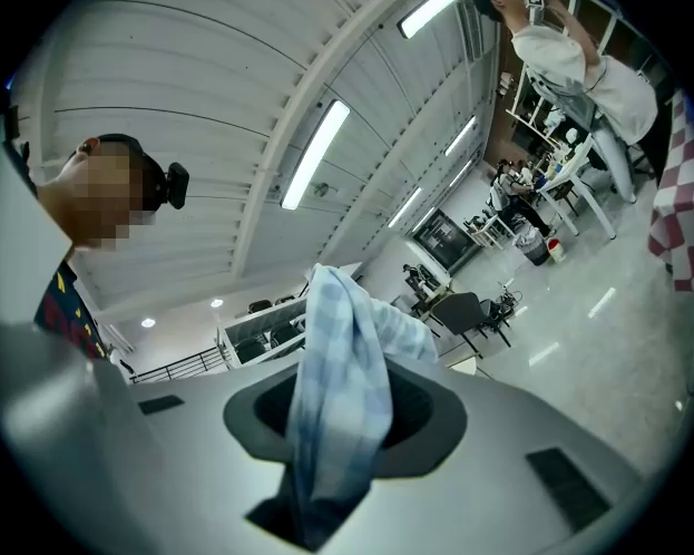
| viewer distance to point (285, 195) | 1.59 metres |
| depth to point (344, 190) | 2.21 metres |
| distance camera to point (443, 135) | 2.88 metres |
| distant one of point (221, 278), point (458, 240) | point (458, 240) |
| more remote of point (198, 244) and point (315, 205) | point (315, 205) |
